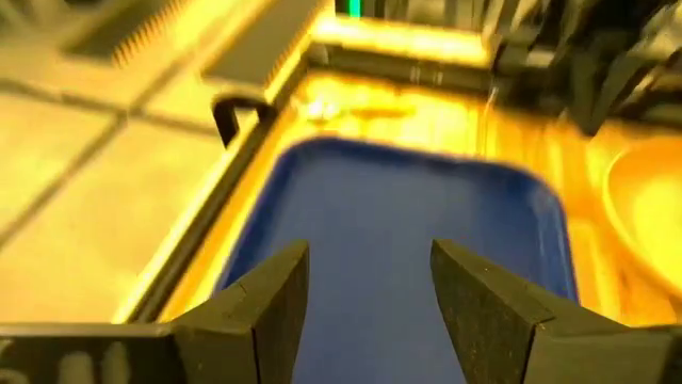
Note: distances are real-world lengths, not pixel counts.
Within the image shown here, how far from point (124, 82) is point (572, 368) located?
2531 millimetres

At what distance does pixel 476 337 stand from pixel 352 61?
1.933 ft

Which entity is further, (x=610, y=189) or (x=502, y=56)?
(x=610, y=189)

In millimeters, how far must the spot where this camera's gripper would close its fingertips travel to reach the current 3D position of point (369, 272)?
279

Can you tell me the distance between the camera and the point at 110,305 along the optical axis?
4.099 feet

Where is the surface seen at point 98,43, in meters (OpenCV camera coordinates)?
(-1.680, -1.040, 2.343)

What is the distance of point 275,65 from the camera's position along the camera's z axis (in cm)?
213.6

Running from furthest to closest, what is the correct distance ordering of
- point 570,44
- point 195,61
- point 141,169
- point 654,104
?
1. point 195,61
2. point 141,169
3. point 654,104
4. point 570,44

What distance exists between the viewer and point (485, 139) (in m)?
0.50

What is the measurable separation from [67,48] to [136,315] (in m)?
2.81

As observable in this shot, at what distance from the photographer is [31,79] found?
2.10 m

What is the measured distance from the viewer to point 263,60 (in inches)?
85.44

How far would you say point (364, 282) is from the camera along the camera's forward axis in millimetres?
373

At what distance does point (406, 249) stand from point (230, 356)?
1.182ft

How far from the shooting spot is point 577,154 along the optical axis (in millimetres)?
480

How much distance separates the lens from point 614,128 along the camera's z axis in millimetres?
509

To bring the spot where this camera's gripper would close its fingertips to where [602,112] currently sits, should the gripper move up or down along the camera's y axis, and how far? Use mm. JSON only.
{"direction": "up", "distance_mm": 94}

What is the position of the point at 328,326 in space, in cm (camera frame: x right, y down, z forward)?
(-1.5, 13.3, 34.6)

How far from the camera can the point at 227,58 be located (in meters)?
2.19

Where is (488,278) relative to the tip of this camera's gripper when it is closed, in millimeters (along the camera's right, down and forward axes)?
(22, 0, -33)

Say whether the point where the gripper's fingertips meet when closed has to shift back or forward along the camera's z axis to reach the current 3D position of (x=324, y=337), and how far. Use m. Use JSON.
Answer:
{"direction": "forward", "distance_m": 0.230}

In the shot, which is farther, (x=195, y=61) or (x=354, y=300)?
(x=195, y=61)

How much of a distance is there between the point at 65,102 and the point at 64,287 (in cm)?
122.4

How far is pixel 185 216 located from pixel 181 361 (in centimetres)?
42.1

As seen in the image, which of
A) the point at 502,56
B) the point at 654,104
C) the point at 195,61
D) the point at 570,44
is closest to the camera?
the point at 570,44

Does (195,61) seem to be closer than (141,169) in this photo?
No

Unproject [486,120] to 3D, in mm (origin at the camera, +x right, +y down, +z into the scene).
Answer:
(219, -114, 526)
